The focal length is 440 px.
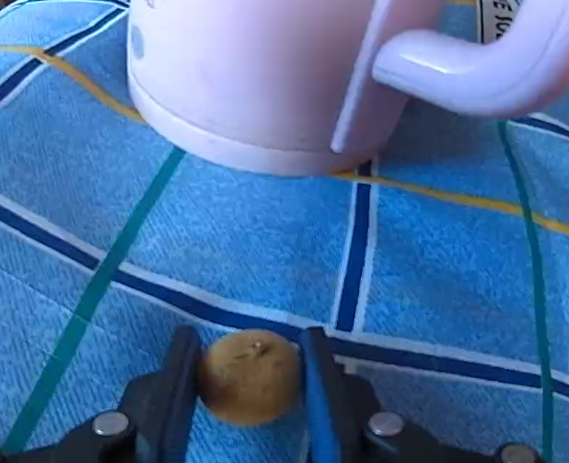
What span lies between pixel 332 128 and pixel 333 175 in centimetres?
2.5

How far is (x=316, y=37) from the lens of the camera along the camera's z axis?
13.3 cm

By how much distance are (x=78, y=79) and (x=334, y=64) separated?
112 millimetres

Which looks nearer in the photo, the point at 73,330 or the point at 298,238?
the point at 73,330

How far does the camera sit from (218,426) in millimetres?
110

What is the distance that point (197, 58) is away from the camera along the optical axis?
14.5 cm

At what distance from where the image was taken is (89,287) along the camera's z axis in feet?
0.394

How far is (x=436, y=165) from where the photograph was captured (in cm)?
20.0

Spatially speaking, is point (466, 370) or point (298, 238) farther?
point (298, 238)

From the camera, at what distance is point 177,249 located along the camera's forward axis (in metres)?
0.142

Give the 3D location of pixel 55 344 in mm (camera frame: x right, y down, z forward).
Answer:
(-61, 31, 105)

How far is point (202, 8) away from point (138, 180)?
67 mm

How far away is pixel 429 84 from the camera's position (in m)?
0.126

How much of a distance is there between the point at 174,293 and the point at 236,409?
4.4 cm

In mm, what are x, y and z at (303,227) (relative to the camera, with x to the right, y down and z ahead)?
(7, -2, 160)

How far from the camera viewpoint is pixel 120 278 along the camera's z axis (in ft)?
0.416

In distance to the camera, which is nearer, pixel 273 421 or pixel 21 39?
pixel 273 421
